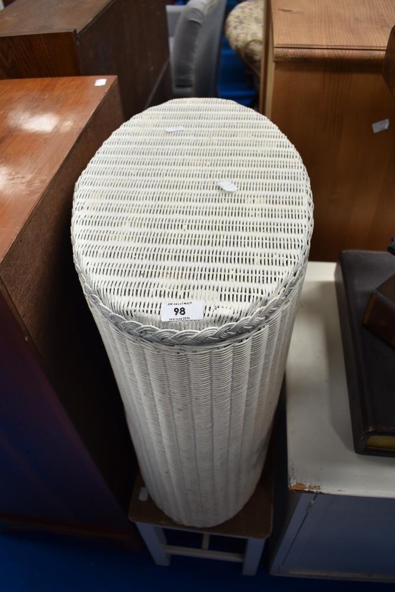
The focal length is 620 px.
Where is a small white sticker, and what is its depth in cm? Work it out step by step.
Location: (182, 311)
Endpoints: (160, 312), (202, 309)
Size in pixels = √((202 − 160)² + (312 − 309)²) = 42 px
True size ≈ 6.1 cm
Distance from the camera = focal length × true size ÷ size in pixels = 620 × 6.1 ÷ 42 = 90.0 cm
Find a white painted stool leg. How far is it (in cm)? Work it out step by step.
Location: (154, 542)
Endpoints: (142, 522), (166, 565)
Size in pixels = √((166 − 142)² + (565 − 522)²) = 49 px
True size ≈ 12.3 cm
Distance from the camera = focal length × true size ÷ size in pixels = 620 × 12.3 ÷ 49 = 155.6 cm
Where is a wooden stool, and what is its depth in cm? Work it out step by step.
Location: (232, 528)
Endpoints: (138, 528), (271, 525)
Size in pixels = √((271 − 138)² + (528 − 525)²) = 133 px
True size ≈ 31.2 cm
Distance from the camera = focal length × true size ÷ size in pixels = 620 × 31.2 ÷ 133 = 145.4 cm
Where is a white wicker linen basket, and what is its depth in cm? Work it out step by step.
Location: (211, 264)
Endpoints: (190, 99), (202, 525)
Size in pixels = √((202 − 190)² + (525 − 99)²) = 426 px
True size ≈ 70.7 cm
Distance from the camera = focal length × true size ÷ size in pixels = 620 × 70.7 ÷ 426 = 102.9 cm
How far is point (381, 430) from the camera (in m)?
1.134
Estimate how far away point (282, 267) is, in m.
0.942
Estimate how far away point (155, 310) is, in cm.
89.8
